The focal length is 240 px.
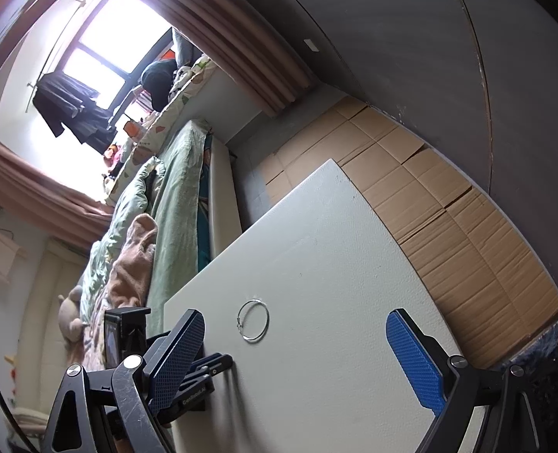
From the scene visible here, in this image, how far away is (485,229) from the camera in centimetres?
47.1

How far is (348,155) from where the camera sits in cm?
95.9

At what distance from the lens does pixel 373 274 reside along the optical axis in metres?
0.203

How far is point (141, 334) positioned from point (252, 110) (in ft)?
5.704

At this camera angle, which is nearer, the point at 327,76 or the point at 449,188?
the point at 449,188

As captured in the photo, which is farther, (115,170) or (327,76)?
(115,170)

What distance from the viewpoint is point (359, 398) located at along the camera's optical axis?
15.3 cm

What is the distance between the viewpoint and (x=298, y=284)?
0.258m

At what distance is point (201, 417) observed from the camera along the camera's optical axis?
9.81 inches

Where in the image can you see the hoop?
(264, 321)

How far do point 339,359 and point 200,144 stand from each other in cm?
132.0

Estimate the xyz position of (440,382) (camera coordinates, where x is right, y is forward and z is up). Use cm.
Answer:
(5.3, 5.3, -5.1)

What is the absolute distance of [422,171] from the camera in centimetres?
68.8

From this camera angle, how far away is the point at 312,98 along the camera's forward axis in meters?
1.434

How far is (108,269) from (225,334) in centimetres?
95.2

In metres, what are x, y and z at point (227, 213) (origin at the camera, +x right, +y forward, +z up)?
(-0.221, 1.005, 0.056)

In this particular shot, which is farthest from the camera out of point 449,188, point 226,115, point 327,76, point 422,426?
point 226,115

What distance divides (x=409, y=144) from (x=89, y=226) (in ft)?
8.117
